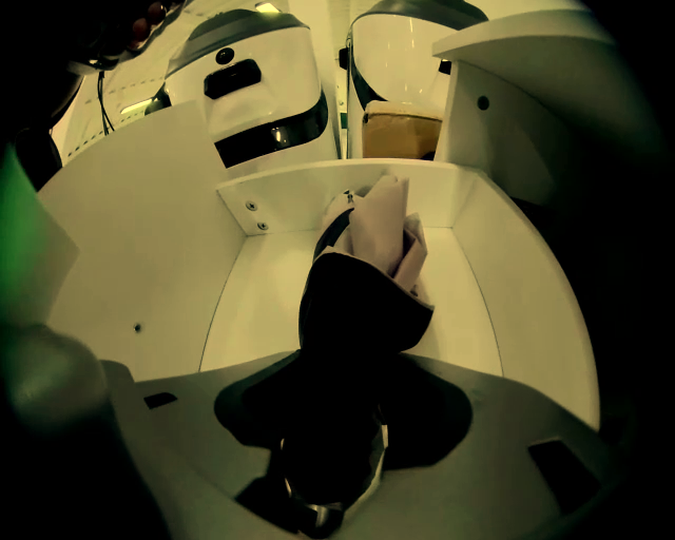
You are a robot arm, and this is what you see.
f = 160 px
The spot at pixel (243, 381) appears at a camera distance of 2.2 in.
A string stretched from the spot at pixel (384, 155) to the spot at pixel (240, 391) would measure 14.3 in.
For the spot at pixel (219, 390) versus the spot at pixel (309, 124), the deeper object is the spot at pixel (309, 124).
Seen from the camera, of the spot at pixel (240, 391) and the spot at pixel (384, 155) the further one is the spot at pixel (384, 155).
